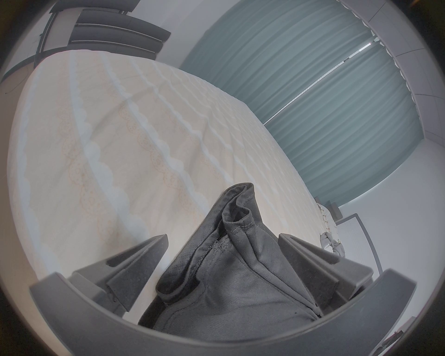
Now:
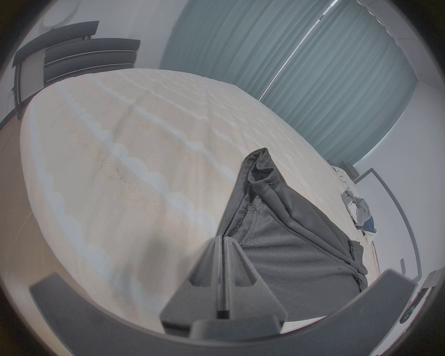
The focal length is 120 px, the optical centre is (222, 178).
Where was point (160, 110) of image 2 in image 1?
[154, 114]
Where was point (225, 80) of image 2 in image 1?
[238, 96]
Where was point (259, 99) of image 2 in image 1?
[263, 124]
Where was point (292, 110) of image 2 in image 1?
[293, 142]
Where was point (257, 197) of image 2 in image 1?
[226, 236]
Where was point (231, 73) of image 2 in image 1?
[245, 91]
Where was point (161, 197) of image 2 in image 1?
[118, 217]
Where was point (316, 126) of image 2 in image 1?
[312, 162]
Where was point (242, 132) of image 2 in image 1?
[233, 157]
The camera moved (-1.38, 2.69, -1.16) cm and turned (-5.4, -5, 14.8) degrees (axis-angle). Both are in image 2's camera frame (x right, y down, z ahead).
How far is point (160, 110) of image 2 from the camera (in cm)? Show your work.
Match in image 1: (154, 114)
Lens distortion: too large to triangulate
Depth by eye ≈ 17.6 cm
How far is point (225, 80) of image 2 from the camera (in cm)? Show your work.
Match in image 1: (238, 96)
Lens distortion: too large to triangulate
Depth by eye ≈ 127.2 cm
